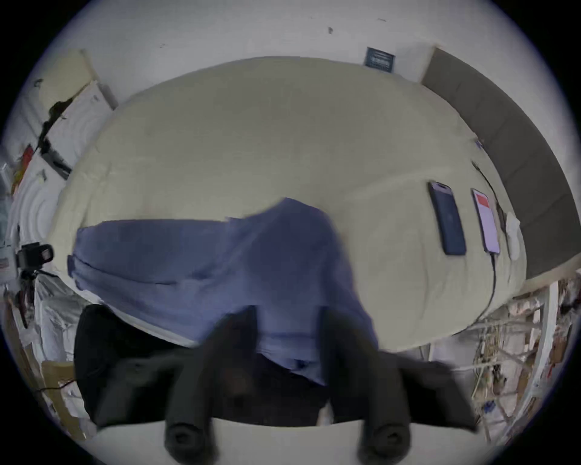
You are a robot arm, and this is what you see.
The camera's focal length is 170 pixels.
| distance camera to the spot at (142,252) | 213 mm. |
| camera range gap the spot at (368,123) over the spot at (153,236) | 91 mm. |
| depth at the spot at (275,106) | 333 mm. |
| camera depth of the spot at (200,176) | 262 mm. |
